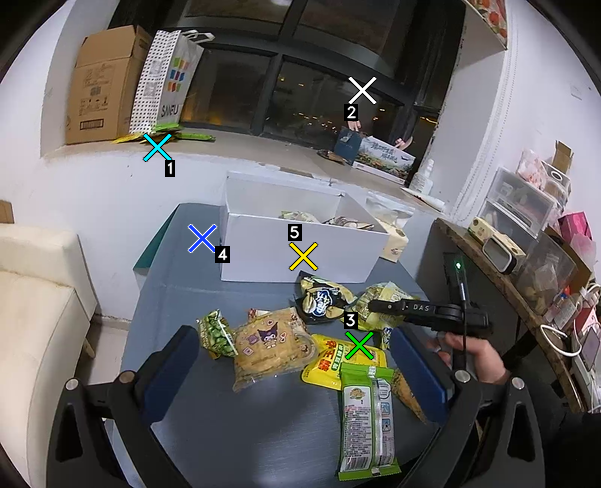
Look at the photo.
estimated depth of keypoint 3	307 mm
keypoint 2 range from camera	879 mm
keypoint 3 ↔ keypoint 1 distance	618 mm
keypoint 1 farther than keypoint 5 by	93 mm
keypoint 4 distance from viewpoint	421 mm
